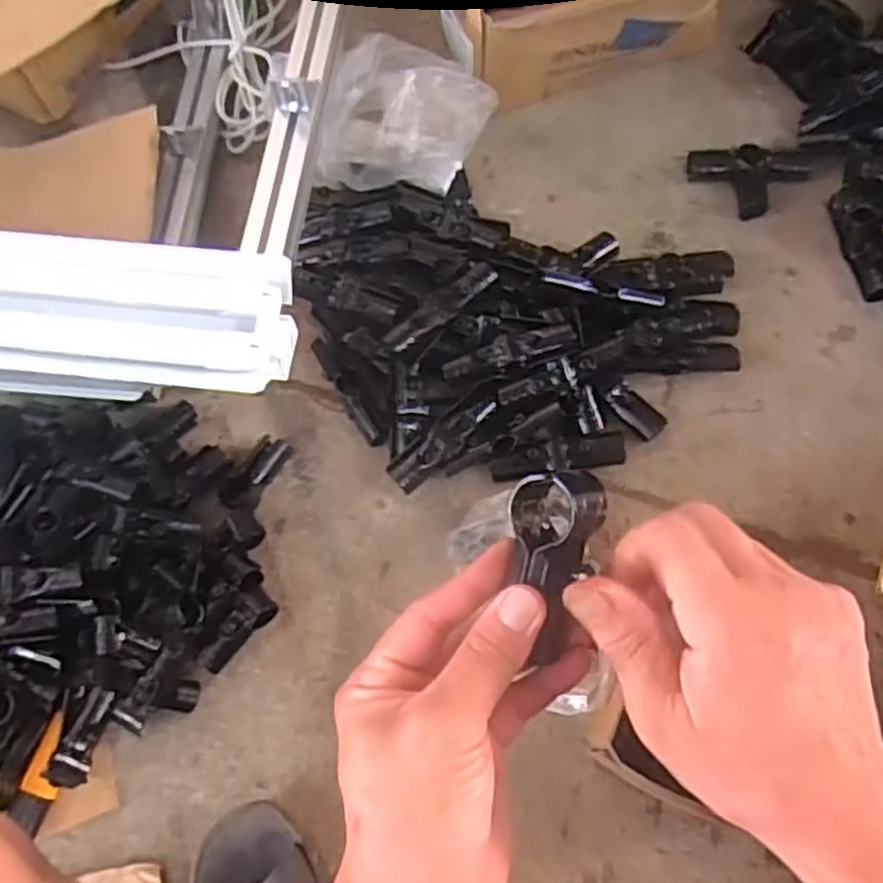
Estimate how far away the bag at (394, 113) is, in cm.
86.0
